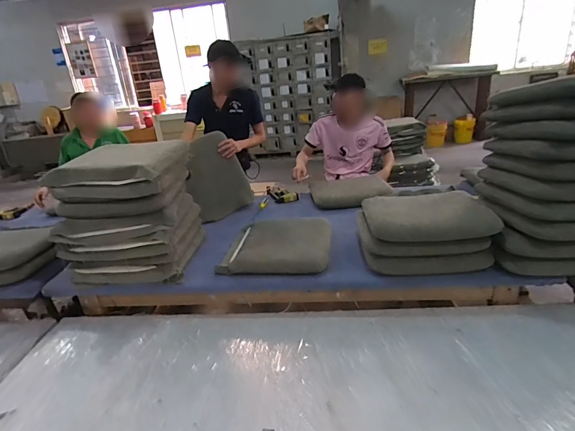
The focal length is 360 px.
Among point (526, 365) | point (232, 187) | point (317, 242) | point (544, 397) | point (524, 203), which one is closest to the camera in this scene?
point (544, 397)

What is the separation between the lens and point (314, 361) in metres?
1.17

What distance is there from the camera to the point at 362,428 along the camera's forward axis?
95.0cm

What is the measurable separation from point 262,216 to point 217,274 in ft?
1.75

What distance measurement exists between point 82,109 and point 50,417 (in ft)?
6.53

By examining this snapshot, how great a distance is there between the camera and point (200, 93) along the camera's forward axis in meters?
2.14

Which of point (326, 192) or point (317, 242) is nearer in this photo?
point (317, 242)

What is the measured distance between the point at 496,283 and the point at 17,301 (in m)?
1.96

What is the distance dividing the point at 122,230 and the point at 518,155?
4.915 ft

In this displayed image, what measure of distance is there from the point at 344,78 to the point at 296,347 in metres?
1.60

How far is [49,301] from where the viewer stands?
153.8cm

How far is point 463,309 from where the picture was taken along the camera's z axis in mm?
1358

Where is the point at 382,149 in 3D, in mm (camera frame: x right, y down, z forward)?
(662, -464, 2566)

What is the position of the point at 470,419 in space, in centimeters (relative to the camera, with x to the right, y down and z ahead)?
(46.9, 52.7, 95.1)

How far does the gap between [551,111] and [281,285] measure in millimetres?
1118

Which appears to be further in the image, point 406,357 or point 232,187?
point 232,187

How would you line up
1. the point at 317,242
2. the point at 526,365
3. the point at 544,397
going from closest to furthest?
the point at 544,397, the point at 526,365, the point at 317,242

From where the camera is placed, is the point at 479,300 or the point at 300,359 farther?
the point at 479,300

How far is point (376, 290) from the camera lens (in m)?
1.41

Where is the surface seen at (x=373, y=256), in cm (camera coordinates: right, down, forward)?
(32.6, 15.7, 139.5)

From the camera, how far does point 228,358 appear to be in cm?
122.8

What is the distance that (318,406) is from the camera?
3.348ft

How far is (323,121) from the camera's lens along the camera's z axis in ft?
8.00
